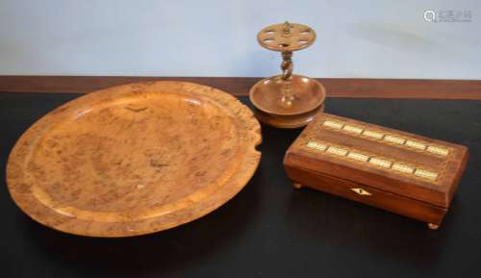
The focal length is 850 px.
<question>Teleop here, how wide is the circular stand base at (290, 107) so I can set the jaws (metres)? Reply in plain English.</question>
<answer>Close to 0.12 m.</answer>
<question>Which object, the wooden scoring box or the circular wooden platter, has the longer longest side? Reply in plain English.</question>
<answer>The circular wooden platter is the larger one.</answer>
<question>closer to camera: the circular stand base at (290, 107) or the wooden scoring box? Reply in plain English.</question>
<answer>The wooden scoring box.</answer>
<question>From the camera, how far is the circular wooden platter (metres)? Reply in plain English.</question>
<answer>Roughly 1.37 m.</answer>
